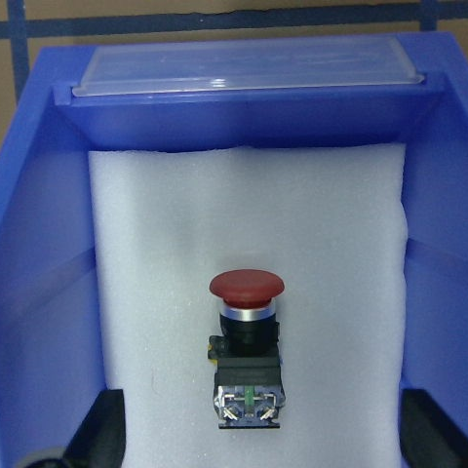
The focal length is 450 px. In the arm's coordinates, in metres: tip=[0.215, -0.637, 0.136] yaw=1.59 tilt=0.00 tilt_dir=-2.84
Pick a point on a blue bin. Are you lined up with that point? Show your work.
Blue bin: pixel (21, 283)
Going straight down, the gripper lands at: (257, 336)
Gap right in the picture ≈ -0.092 m
Gap up in the picture ≈ 0.039 m
Picture right, in the arm's axes = (cos(yaw), sin(yaw)) = (cos(1.59), sin(1.59)) = (-0.019, 1.000)
Picture up, in the arm's axes = (-sin(yaw), cos(yaw)) = (-1.000, -0.019)
Move = gap right × picture right + gap up × picture up = -0.092 × (-0.019, 1.000) + 0.039 × (-1.000, -0.019) = (-0.037, -0.093) m
Target = tip + move = (0.215, -0.637) + (-0.037, -0.093) = (0.178, -0.730) m
Distance to move = √((-0.037)² + (-0.093)²) = 0.100 m
Lined up (within 0.02 m)? 0.100 ≥ 0.02, so no
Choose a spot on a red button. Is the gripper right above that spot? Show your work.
Red button: pixel (243, 288)
Going straight down, the gripper lands at: (257, 336)
Gap right in the picture ≈ -0.008 m
Gap up in the picture ≈ 0.025 m
Picture right, in the arm's axes = (cos(yaw), sin(yaw)) = (cos(1.59), sin(1.59)) = (-0.019, 1.000)
Picture up, in the arm's axes = (-sin(yaw), cos(yaw)) = (-1.000, -0.019)
Move = gap right × picture right + gap up × picture up = -0.008 × (-0.019, 1.000) + 0.025 × (-1.000, -0.019) = (-0.025, -0.008) m
Target = tip + move = (0.215, -0.637) + (-0.025, -0.008) = (0.190, -0.645) m
Distance to move = √((-0.025)² + (-0.008)²) = 0.026 m
Lined up (within 0.02 m)? 0.026 ≥ 0.02, so no
